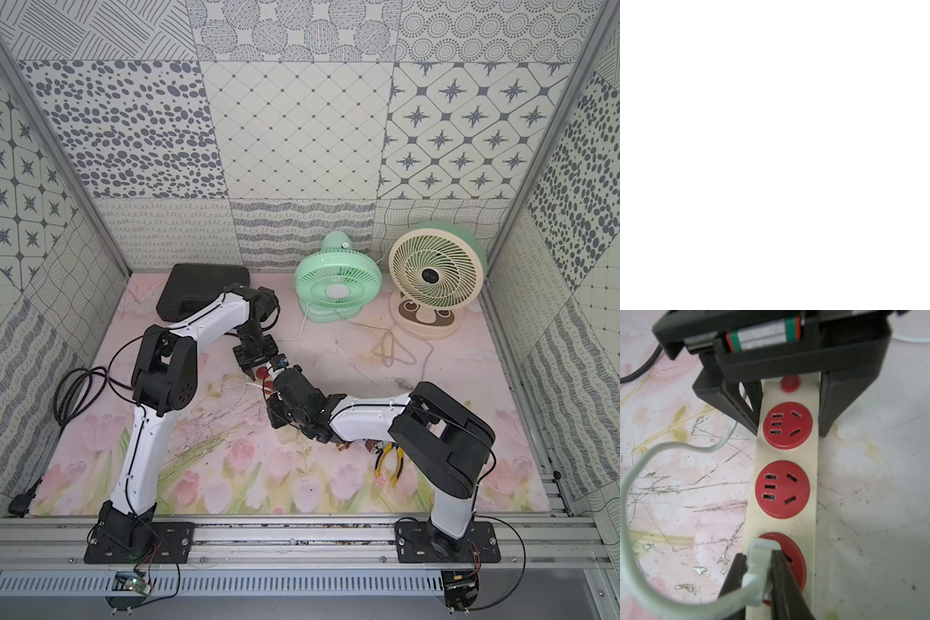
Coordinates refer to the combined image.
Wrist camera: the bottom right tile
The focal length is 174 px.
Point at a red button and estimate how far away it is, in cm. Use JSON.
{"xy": [791, 382], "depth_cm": 14.4}
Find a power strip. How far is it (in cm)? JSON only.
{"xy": [787, 455], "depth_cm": 12.8}
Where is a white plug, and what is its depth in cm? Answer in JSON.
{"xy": [760, 567], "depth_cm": 7.9}
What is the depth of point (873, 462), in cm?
13.6
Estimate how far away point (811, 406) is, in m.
0.135
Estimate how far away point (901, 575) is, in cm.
11.1
